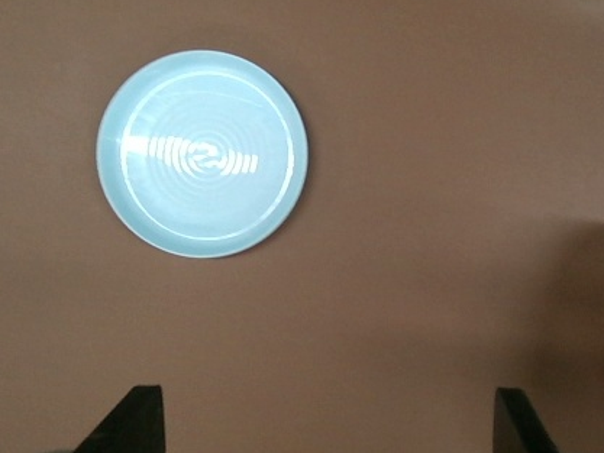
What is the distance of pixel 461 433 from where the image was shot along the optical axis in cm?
52.6

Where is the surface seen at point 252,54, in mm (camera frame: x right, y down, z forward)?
(-45, -160, 524)

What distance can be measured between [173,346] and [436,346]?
0.24m

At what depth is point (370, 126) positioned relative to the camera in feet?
1.71

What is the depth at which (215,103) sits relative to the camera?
1.705ft

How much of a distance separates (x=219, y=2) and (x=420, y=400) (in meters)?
0.42

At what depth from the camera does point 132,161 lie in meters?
0.52

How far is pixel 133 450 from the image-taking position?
139 millimetres

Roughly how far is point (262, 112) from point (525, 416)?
42.4cm

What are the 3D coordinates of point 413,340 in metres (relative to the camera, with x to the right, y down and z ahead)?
(0.106, 0.108, 0.525)

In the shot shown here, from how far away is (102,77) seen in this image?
53.2cm

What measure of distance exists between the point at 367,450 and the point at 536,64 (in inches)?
15.79

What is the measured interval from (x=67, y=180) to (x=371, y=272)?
292mm

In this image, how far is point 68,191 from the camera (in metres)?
0.54

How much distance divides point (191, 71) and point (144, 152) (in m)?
0.09

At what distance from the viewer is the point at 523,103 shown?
51.2 centimetres

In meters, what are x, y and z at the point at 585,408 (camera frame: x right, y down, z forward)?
(0.274, 0.177, 0.519)

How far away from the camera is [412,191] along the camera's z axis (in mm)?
521
